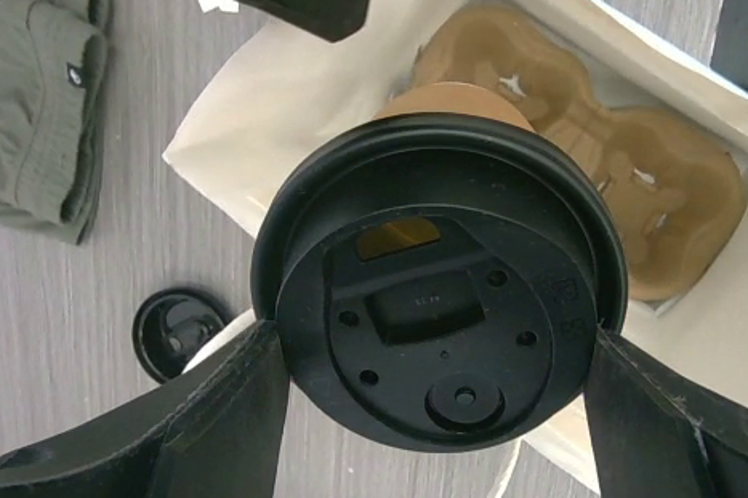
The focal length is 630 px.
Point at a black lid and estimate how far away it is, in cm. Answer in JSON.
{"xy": [438, 269], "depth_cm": 13.3}
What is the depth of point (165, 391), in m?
0.098
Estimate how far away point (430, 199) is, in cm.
12.3
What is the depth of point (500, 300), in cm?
13.6
